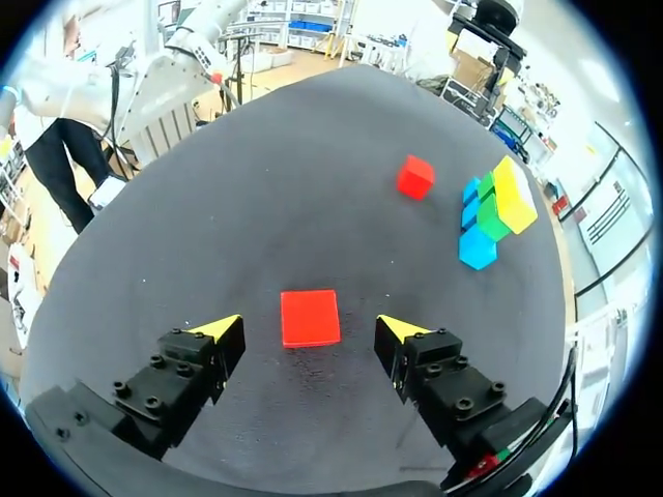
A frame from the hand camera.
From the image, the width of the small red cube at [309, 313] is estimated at 2.9 cm.
